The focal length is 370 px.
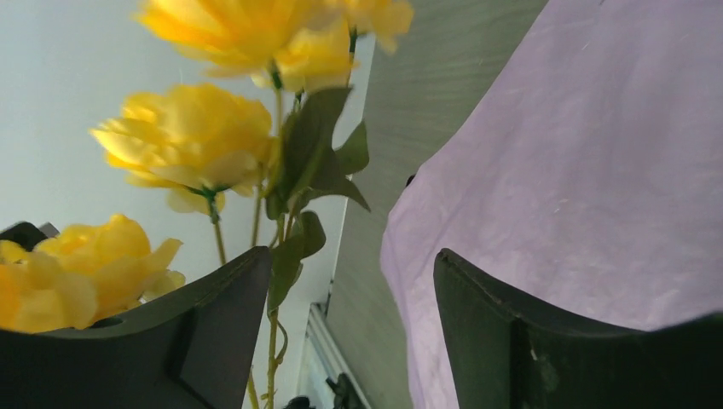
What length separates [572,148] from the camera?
0.943 ft

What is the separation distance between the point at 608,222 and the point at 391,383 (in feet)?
1.153

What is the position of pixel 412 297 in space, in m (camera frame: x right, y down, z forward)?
(0.064, 0.103, 0.426)

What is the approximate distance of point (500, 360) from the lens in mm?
81

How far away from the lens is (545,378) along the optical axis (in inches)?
2.45

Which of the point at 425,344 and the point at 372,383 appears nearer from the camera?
the point at 425,344

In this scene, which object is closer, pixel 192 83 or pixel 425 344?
pixel 425 344

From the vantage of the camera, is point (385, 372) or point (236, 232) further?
point (236, 232)

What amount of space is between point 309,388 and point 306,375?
29 millimetres

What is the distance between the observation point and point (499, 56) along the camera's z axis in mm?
360

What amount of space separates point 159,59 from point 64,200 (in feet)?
0.912

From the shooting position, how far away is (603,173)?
0.263 metres

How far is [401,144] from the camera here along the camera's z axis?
1.697ft

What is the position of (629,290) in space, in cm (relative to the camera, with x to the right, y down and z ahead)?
(17.8, 5.3, 23.8)

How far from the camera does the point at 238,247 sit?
0.729 metres

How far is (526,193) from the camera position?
0.322 m

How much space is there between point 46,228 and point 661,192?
365mm
